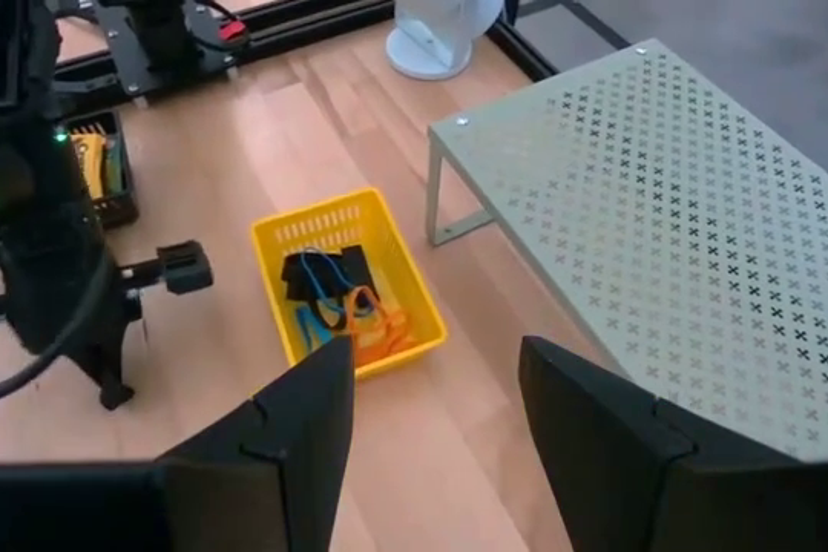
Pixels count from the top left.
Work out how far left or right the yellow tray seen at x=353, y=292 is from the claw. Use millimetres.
47 left
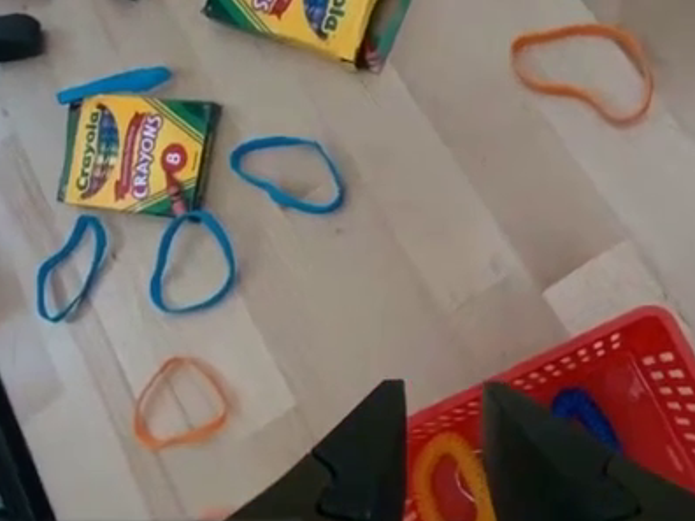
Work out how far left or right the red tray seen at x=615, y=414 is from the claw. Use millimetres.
90 right
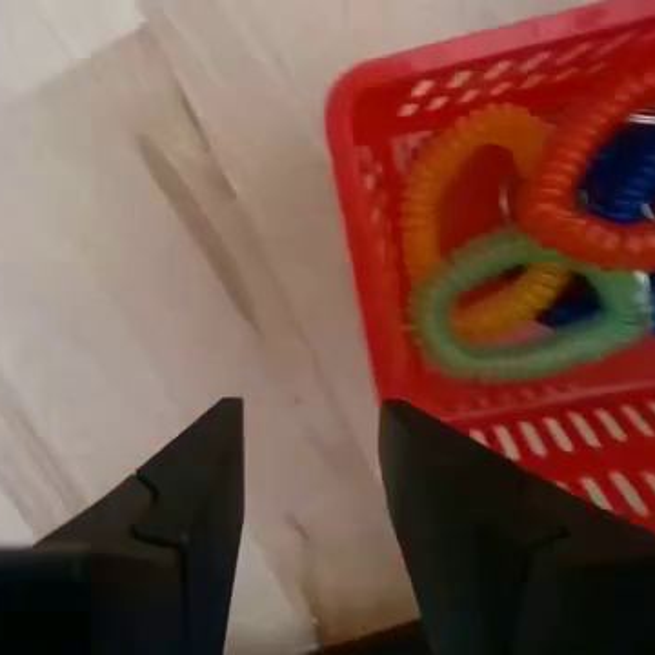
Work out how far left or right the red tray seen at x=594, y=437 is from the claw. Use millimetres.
80 right
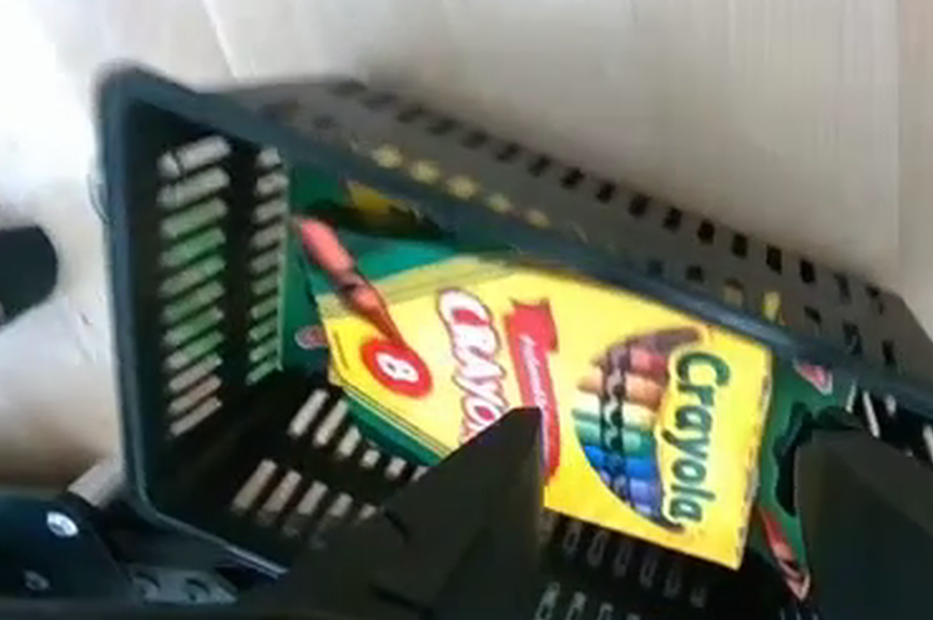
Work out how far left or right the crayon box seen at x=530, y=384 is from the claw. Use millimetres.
21 left
